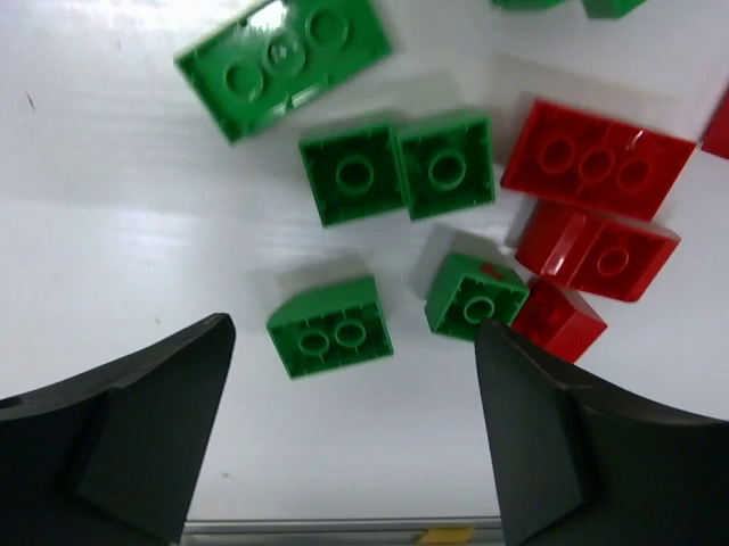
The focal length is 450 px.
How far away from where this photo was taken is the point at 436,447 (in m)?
0.26

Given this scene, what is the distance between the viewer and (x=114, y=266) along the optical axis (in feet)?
0.62

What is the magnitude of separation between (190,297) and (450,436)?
163 millimetres

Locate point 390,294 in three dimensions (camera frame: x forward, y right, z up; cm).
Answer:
(20.5, 1.2, -0.8)

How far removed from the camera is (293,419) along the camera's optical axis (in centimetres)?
24.2

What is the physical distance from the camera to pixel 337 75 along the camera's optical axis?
0.479ft

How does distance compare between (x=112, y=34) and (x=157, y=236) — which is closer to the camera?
(x=112, y=34)

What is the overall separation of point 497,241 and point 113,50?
16.2cm

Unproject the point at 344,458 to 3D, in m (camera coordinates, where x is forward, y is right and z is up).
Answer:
(0.261, -0.012, -0.107)

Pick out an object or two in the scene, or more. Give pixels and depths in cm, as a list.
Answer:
- curved green brick [332, 328]: 18.9 cm

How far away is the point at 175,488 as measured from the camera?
10.9 centimetres

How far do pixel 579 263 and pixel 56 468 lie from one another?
0.576ft

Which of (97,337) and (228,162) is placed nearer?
(228,162)

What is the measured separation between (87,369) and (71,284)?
4.8cm

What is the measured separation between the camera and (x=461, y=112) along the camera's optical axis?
0.548 ft

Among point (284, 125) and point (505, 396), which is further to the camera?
point (284, 125)

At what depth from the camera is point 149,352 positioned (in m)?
0.11

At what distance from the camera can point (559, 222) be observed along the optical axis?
17.7 cm
